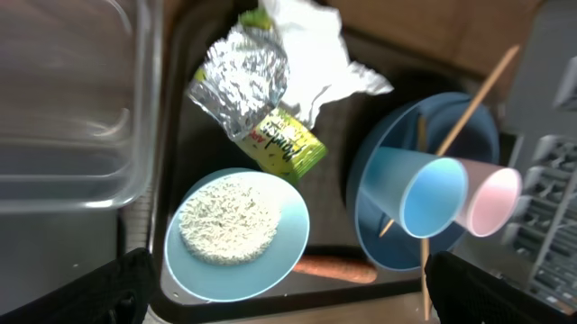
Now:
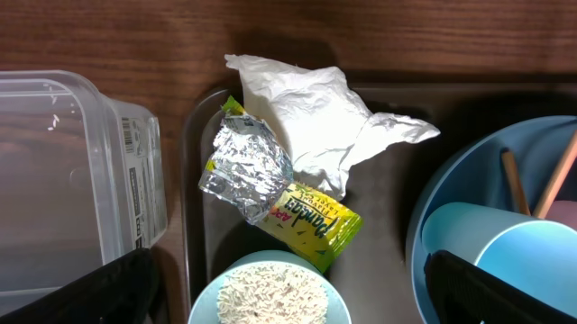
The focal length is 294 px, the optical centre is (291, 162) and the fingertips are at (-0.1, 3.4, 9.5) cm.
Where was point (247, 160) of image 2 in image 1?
[236, 78]
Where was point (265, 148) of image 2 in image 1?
[259, 70]
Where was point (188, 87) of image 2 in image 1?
out of view
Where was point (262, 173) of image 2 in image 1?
[249, 94]
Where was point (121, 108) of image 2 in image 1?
out of view
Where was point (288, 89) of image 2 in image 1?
[296, 19]
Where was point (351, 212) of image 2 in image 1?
[317, 142]
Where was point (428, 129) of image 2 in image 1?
[385, 85]
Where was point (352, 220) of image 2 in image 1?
[316, 148]
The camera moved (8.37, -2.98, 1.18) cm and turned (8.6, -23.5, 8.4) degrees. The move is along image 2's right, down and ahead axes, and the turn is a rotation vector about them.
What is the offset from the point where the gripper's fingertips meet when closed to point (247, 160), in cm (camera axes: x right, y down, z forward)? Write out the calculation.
Match in image 1: (236, 78)
Lens distortion: small
With the camera's turn undone = (236, 78) rotated by (-8.6, 23.5, -8.4) degrees = (350, 124)
Parallax in x = 350 - 247 = 103 px
Pixels from centre = 350 - 291 = 59 px
Depth = (focal length * move right - pixels from centre * move ahead) / parallax = (294 * 8.37 - 59 * 1.18) / 103 = (2460.78 - 69.62) / 103 = 2391.16 / 103 = 23.2 cm
Right of the camera = (x - centre x) * depth / focal length = (247 - 291) * 23.2 / 294 = -3.5 cm
Down from the camera = (y - centre y) * depth / focal length = (160 - 162) * 23.2 / 294 = -0.2 cm
Offset = (right, down, depth) - fingertips = (-3.5, -0.2, 23.2) - (-0.1, 3.4, 9.5) = (-3.4, -3.6, 13.7) cm
Between the fingers? no
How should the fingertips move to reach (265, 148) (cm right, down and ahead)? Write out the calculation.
Match in image 1: (259, 70)
Lens distortion: small
With the camera's turn undone = (259, 70) rotated by (-8.6, 23.5, -8.4) degrees = (371, 112)
Parallax in x = 371 - 265 = 106 px
Pixels from centre = 371 - 291 = 80 px
Depth = (focal length * move right - pixels from centre * move ahead) / parallax = (294 * 8.37 - 80 * 1.18) / 106 = (2460.78 - 94.4) / 106 = 2366.38 / 106 = 22.3 cm
Right of the camera = (x - centre x) * depth / focal length = (265 - 291) * 22.3 / 294 = -2.0 cm
Down from the camera = (y - centre y) * depth / focal length = (148 - 162) * 22.3 / 294 = -1.1 cm
Offset = (right, down, depth) - fingertips = (-2.0, -1.1, 22.3) - (-0.1, 3.4, 9.5) = (-1.9, -4.5, 12.8) cm
Between the fingers? no
